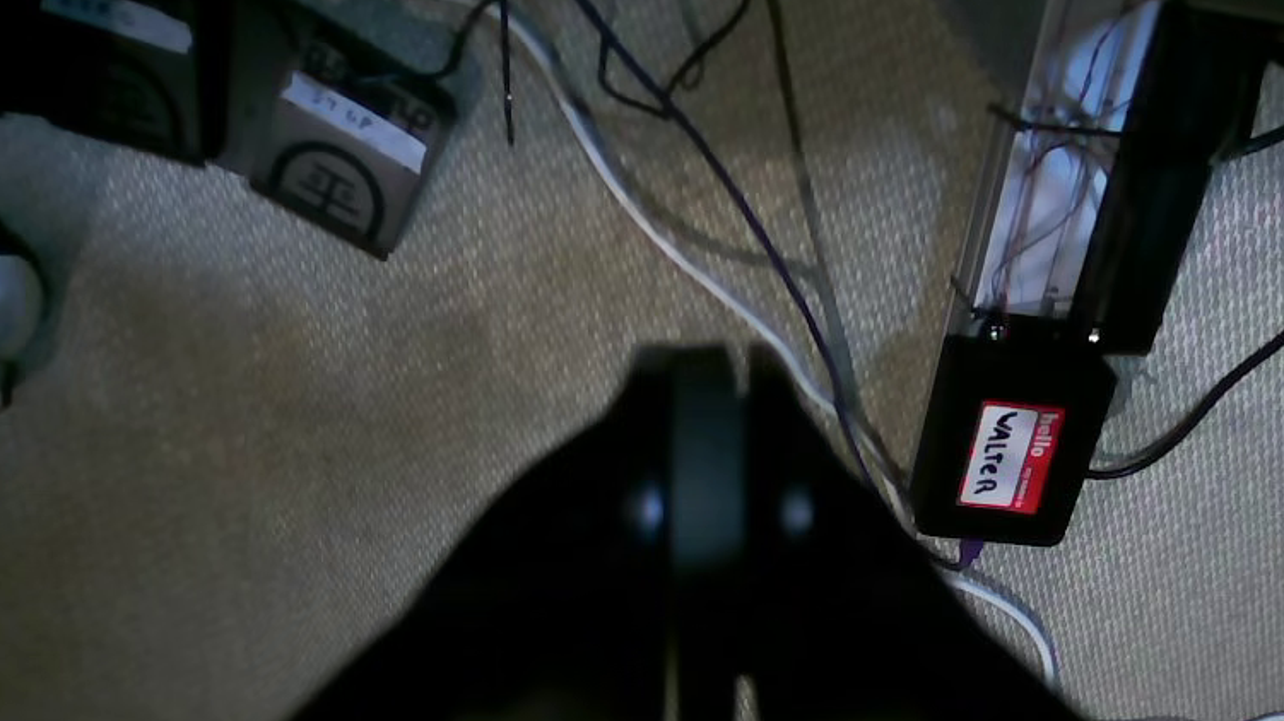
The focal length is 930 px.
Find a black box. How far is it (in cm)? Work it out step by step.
Pixel: (1009, 443)
Opposite edges: (925, 413), (1093, 455)
Size in pixels = sqrt((1093 - 925)**2 + (455 - 413)**2) = 173 px
Physical size ~ 8.7 cm
Distance = focal length * physical size / size in pixels = 930 * 8.7 / 173 = 46.8 cm
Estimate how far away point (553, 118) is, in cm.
45.1
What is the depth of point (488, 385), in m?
0.519
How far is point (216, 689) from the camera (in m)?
0.660
